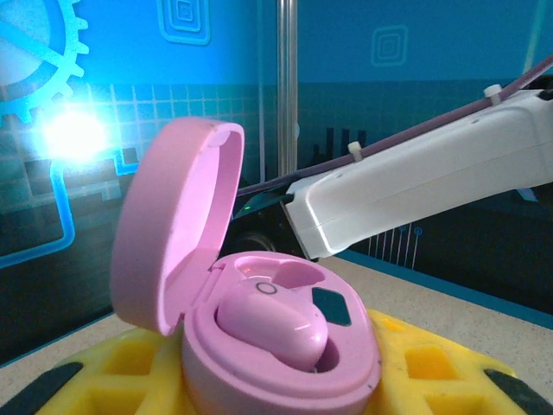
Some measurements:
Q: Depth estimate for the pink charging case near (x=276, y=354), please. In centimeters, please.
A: 5.7 centimeters
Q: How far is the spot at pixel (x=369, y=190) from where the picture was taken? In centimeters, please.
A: 23.2 centimeters
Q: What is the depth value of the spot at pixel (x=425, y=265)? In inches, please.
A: 29.5 inches
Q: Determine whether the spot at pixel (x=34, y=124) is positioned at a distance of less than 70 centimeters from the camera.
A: yes
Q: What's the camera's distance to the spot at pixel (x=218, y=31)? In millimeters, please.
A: 699 millimeters
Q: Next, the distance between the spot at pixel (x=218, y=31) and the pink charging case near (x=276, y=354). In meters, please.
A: 0.762 meters
